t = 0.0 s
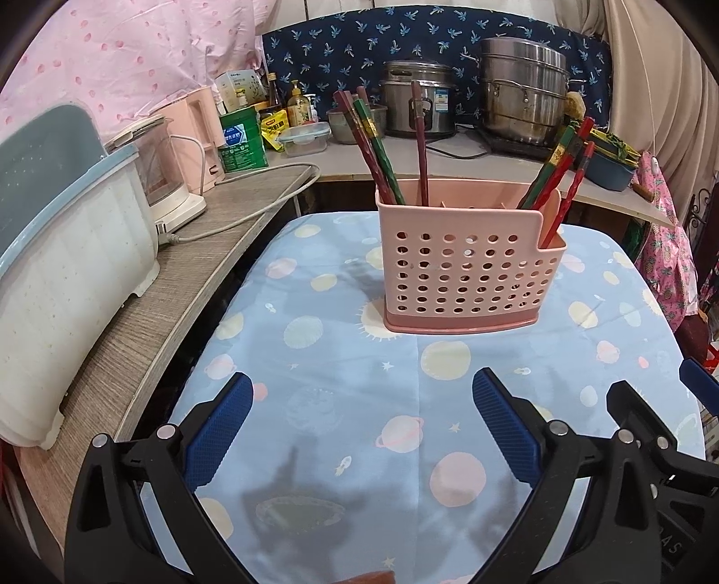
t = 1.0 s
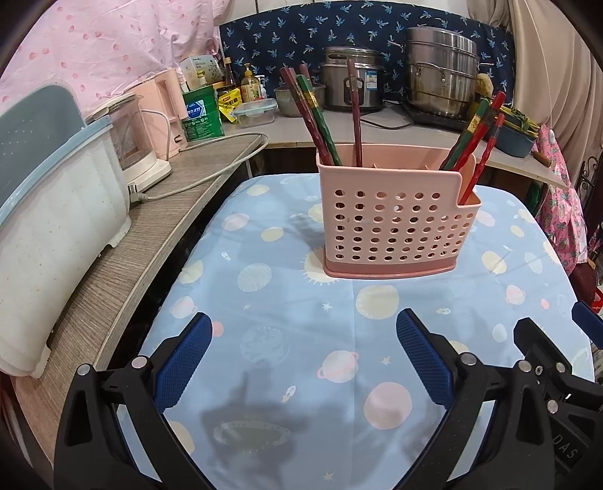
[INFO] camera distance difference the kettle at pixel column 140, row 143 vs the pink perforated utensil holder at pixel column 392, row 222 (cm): 23.6
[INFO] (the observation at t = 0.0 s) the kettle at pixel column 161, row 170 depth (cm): 46.0
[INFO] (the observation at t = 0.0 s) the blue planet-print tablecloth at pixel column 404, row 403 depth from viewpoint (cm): 23.6
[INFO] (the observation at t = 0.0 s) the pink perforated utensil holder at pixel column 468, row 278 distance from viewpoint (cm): 23.8
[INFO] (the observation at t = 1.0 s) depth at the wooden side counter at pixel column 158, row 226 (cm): 30.3
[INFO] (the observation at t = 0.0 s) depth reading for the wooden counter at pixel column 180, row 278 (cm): 30.8
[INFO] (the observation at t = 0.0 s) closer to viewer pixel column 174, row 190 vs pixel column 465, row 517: pixel column 465, row 517
